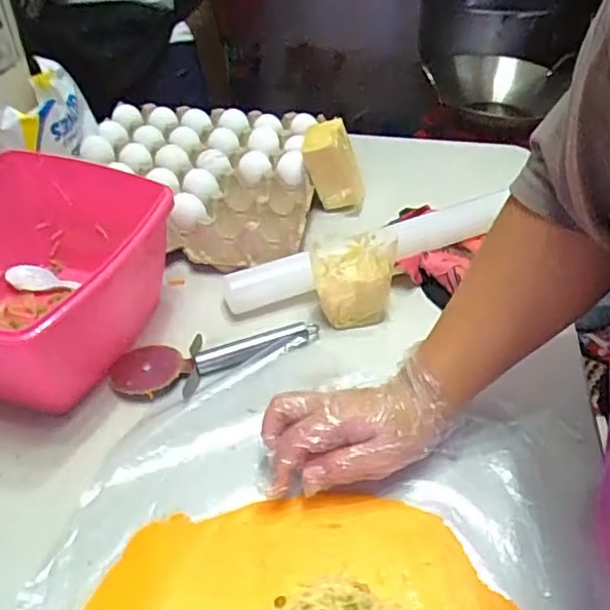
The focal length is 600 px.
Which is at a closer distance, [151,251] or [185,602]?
[185,602]

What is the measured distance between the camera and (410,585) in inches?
15.14

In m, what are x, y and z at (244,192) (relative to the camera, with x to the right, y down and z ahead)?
(-0.068, -0.128, 0.677)

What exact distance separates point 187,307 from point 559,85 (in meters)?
1.10

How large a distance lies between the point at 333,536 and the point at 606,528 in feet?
0.64

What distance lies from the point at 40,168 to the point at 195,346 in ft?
0.73

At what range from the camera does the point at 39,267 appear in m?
0.59

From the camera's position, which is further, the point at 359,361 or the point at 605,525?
the point at 359,361

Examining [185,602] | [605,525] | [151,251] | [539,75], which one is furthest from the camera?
[539,75]

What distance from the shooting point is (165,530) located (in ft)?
1.36

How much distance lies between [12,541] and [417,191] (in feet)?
1.90

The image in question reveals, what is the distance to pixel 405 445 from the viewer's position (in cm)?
40.9

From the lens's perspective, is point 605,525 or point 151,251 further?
point 151,251

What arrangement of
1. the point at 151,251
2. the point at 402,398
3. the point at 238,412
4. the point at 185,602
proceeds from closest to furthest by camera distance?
the point at 185,602 → the point at 402,398 → the point at 238,412 → the point at 151,251

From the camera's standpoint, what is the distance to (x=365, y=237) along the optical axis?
0.55 metres

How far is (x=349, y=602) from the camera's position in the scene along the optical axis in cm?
35.7

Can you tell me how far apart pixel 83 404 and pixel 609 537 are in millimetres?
396

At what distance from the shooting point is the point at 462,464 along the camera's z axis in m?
0.45

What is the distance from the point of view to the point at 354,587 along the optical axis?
0.36m

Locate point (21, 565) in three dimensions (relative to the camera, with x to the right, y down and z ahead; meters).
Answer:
(-0.188, 0.173, 0.397)

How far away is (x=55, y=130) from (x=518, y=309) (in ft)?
1.78

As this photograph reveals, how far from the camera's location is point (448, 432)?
1.418ft

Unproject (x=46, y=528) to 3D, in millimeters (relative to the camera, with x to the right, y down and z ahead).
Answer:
(-180, 156, 417)
